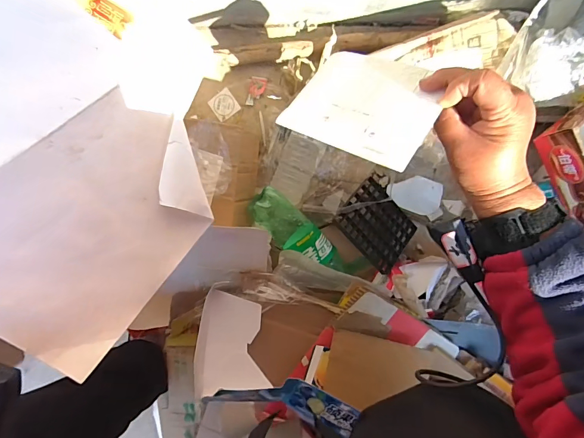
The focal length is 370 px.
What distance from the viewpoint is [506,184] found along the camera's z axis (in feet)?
1.05

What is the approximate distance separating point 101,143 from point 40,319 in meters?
0.14

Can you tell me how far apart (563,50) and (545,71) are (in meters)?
0.03

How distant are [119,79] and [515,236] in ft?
1.18

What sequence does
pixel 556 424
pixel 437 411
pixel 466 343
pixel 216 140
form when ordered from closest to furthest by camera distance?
1. pixel 556 424
2. pixel 437 411
3. pixel 216 140
4. pixel 466 343

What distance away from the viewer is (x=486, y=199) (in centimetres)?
33.0

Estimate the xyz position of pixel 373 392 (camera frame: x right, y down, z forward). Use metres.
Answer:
(0.123, 0.262, 0.556)

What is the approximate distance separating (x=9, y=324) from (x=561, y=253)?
1.410 ft

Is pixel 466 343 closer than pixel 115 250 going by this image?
No

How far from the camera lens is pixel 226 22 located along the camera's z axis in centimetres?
65.3

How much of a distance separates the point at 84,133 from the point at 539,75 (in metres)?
0.56

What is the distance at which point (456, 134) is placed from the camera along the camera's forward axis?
32.1 centimetres

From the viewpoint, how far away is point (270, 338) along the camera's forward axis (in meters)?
0.59

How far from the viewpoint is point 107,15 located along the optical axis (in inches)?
12.04

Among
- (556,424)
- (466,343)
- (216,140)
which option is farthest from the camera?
(466,343)

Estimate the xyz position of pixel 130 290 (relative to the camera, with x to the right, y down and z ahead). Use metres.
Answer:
(-0.136, 0.060, 0.309)

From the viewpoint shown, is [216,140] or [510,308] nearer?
[510,308]

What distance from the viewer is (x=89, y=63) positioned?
0.976 ft

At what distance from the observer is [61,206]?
285mm

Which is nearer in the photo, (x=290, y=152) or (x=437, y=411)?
(x=437, y=411)

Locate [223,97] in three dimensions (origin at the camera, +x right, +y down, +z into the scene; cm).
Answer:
(-12.6, -22.4, 68.1)

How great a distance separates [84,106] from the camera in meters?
0.29

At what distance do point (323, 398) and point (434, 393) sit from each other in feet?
0.58
